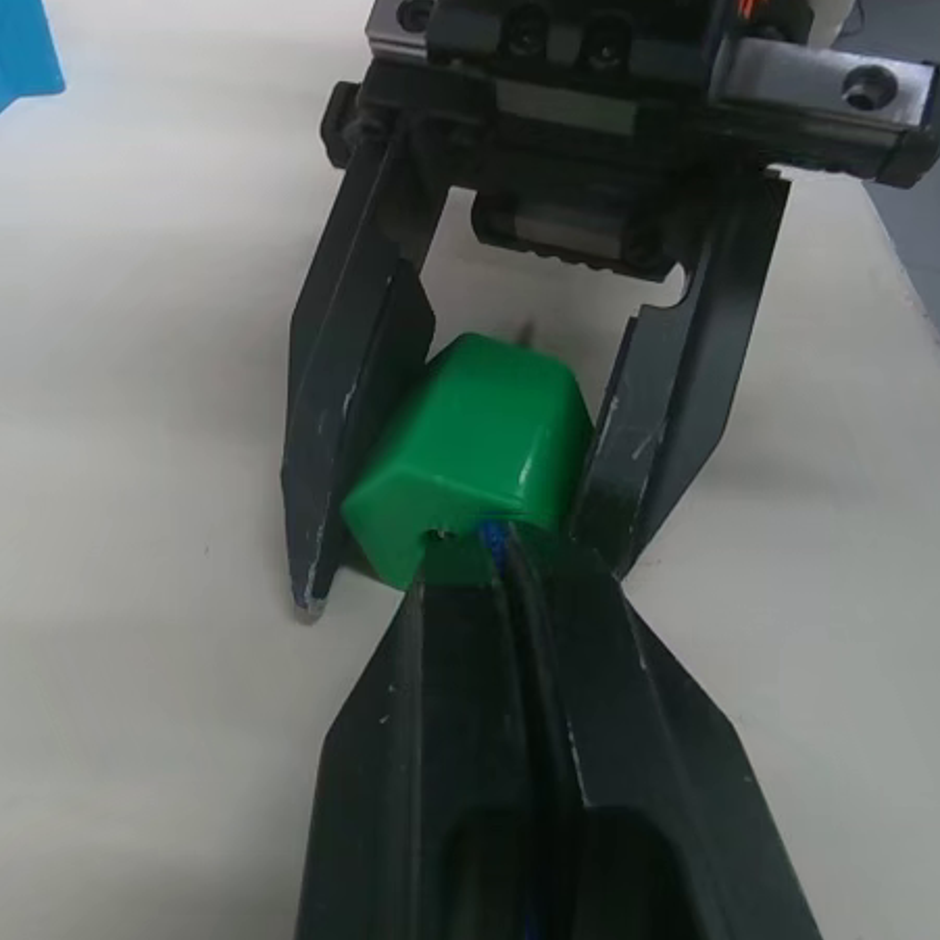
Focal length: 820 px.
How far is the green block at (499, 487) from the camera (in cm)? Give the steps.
Real size ≈ 2.7 cm
Edge pixels: (391, 424), (559, 522)
Size in the image = √((559 − 391)² + (522 − 424)²) = 194 px
Depth = focal length × real size / size in the image = 820 × 2.7 / 194 = 11.4 cm
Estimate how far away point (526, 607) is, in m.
0.070
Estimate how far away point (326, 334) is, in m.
0.109
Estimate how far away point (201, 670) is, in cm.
11.0
